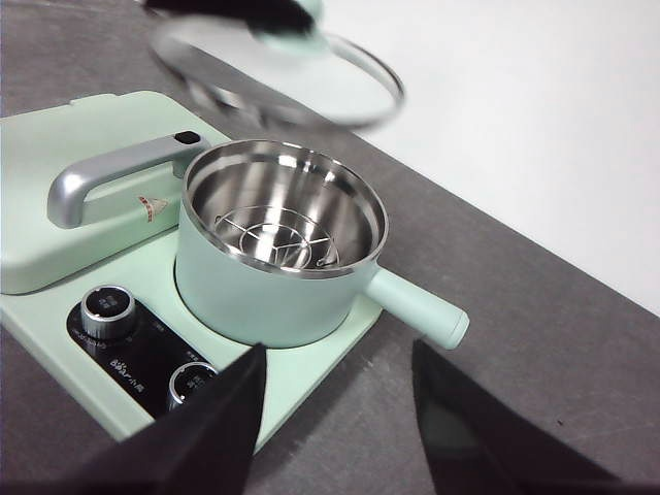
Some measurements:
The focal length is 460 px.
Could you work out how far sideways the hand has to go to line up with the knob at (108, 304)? 15.4 cm left
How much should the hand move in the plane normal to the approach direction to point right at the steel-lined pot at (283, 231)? 4.8 cm left, 6.2 cm down
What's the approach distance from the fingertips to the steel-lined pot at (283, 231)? ~27.6 cm
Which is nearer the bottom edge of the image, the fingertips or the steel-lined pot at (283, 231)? the fingertips
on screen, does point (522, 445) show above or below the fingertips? below
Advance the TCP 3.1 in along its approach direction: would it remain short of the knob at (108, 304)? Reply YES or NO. YES
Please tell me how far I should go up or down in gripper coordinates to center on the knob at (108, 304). 7.8 cm down
